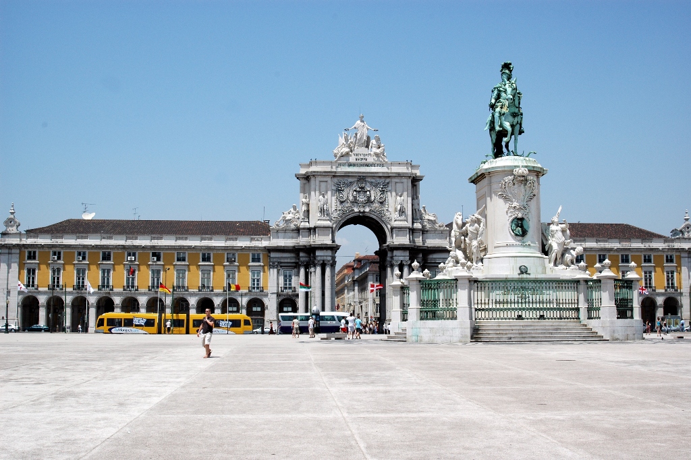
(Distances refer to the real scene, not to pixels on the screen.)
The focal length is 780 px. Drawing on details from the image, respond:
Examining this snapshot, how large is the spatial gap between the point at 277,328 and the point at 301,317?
22.8 feet

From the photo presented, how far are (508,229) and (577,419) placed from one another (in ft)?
60.6

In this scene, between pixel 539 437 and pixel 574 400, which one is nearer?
pixel 539 437

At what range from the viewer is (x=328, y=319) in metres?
71.7

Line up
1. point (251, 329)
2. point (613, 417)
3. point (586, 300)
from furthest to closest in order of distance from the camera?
point (251, 329), point (586, 300), point (613, 417)

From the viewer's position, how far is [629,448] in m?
6.92

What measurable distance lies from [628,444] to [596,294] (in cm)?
2008

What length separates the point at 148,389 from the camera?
11359 millimetres

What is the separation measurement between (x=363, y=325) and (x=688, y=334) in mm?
30967

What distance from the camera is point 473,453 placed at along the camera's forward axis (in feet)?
22.1

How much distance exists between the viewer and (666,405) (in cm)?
936

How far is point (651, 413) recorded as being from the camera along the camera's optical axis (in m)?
8.74

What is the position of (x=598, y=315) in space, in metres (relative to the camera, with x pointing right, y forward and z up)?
(8.41, 26.11, -2.85)

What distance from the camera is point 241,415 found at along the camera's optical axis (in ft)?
28.8

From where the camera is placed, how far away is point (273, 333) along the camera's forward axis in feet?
243

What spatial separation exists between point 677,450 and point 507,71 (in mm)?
22886

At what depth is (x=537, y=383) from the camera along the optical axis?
38.9 feet

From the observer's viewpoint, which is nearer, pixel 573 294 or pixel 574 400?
pixel 574 400

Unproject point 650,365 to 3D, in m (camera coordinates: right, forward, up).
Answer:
(5.90, 15.16, -2.62)

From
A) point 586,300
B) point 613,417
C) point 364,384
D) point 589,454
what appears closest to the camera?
point 589,454

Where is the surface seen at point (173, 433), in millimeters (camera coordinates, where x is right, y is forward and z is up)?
(-1678, 7664, -1984)

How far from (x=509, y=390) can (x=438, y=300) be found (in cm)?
1577

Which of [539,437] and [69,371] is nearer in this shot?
[539,437]
